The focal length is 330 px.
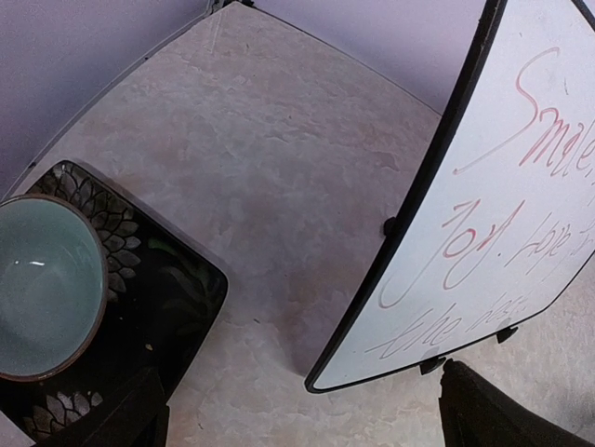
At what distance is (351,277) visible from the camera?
317mm

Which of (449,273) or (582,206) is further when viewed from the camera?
(582,206)

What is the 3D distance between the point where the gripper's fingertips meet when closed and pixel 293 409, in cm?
17.8

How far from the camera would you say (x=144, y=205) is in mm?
272

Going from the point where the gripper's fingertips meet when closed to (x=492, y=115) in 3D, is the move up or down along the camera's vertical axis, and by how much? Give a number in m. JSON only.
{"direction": "up", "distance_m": 0.093}

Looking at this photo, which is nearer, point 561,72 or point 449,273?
point 561,72

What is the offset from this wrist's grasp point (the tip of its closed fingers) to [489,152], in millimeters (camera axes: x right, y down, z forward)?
(80, -81, 28)

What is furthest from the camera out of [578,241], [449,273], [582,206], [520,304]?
[520,304]

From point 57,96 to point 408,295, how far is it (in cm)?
38.8

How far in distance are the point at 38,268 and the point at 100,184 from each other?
0.290 feet

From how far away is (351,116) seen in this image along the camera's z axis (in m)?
0.425

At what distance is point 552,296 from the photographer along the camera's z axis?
1.171 feet

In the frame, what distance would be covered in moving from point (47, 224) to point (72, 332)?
75 millimetres

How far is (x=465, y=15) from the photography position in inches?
15.73

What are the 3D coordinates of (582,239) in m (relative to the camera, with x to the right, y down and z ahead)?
(0.307, 0.017, 0.261)

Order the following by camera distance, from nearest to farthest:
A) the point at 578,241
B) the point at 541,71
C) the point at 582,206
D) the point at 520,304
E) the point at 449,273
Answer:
the point at 541,71
the point at 449,273
the point at 582,206
the point at 578,241
the point at 520,304

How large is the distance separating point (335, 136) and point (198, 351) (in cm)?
29.0

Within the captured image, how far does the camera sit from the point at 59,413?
0.535ft

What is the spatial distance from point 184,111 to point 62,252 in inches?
8.16

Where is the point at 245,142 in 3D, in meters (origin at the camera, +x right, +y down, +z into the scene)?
(-0.056, -0.088, 0.343)

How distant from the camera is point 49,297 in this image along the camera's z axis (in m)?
0.180

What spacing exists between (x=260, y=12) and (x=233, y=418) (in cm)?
57.1

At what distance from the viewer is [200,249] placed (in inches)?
10.80

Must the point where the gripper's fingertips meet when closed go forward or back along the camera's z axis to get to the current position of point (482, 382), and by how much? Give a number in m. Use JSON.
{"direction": "back", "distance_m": 0.019}

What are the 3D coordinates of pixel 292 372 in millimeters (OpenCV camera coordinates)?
(-5, 123, 255)

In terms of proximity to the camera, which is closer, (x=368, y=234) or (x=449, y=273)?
(x=449, y=273)

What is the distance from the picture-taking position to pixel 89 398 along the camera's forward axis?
0.180 metres
